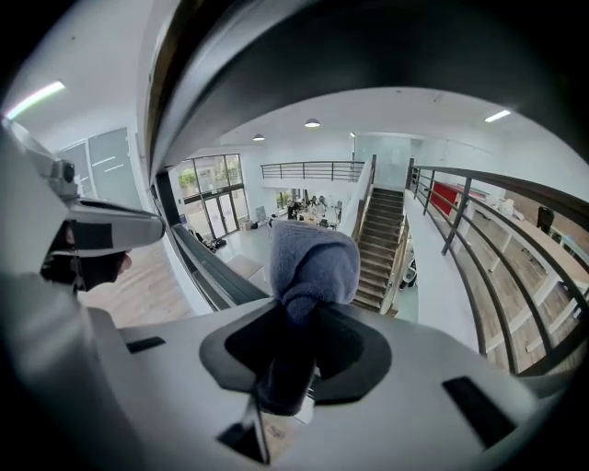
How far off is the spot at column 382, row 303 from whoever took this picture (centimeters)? 317.9
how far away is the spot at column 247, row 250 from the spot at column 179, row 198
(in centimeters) 437.8
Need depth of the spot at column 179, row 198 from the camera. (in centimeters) 566.8
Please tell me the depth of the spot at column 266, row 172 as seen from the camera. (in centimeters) 855.0
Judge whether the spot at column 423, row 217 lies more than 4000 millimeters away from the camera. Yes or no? no
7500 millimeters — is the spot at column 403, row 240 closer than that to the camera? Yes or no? yes
